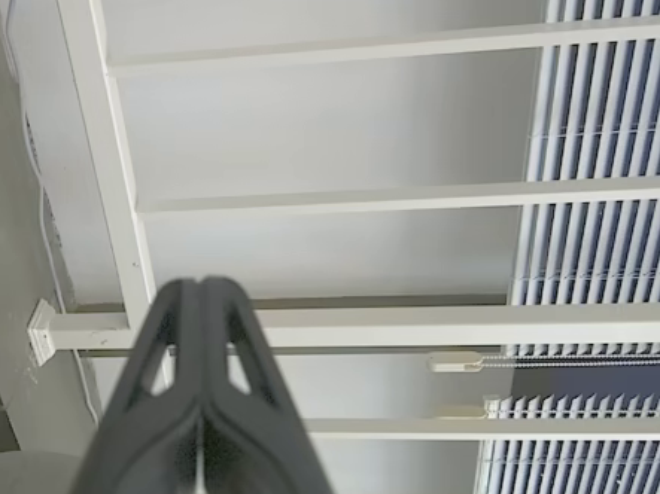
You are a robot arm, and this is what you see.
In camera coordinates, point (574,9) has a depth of 83.3 centimetres.
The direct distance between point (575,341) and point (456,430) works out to 21.8 centimetres.
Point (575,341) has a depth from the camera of 103.9 centimetres.
